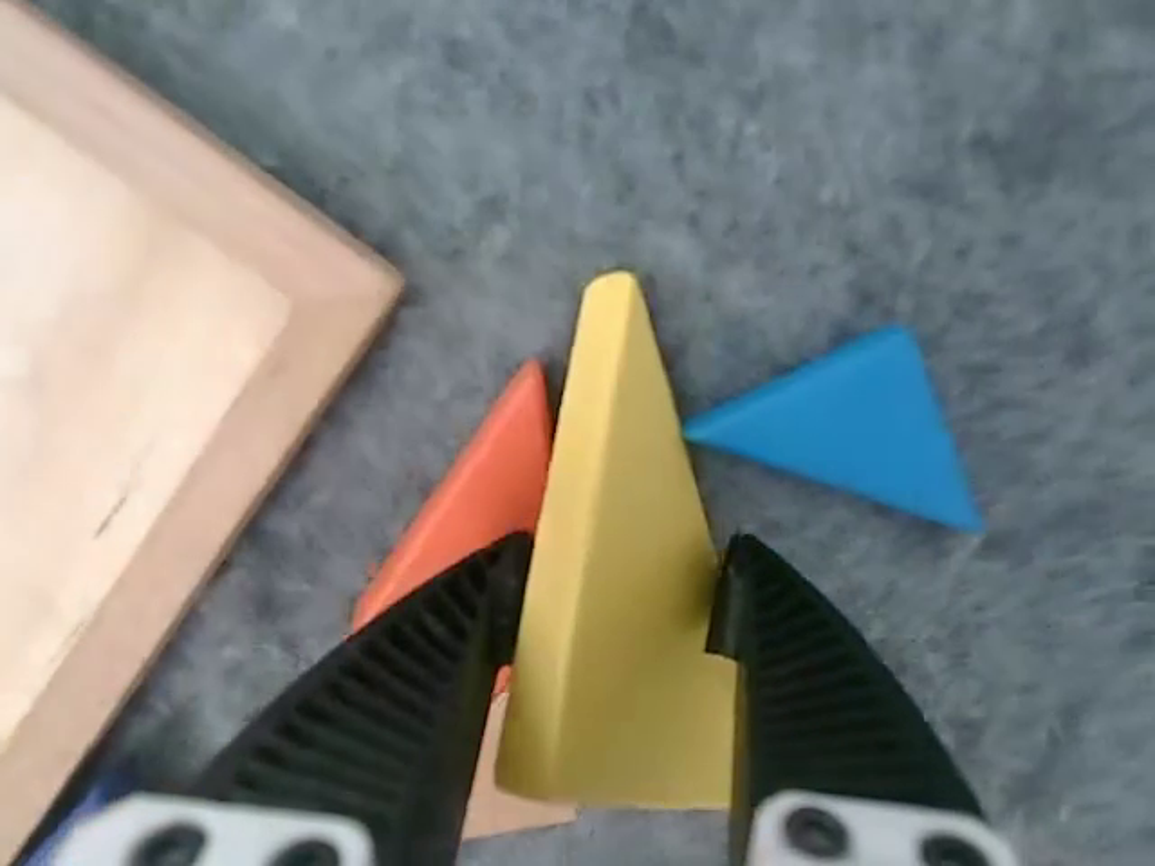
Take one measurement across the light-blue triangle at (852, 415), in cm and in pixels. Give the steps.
Actual size ~ 2.4 cm
Edges: (830, 484), (881, 328)
Apparent size = sqrt((881 - 830)**2 + (484 - 328)**2) = 164 px
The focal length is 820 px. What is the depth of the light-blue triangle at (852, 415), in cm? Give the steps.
Depth = focal length * actual size / apparent size = 820 * 2.4 / 164 = 12.0 cm
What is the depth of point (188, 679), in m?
0.133
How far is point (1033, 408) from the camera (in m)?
0.128
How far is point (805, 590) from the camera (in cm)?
11.0
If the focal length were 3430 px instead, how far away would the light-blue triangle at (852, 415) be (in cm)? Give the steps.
Depth = focal length * actual size / apparent size = 3430 * 2.4 / 164 = 50.2 cm
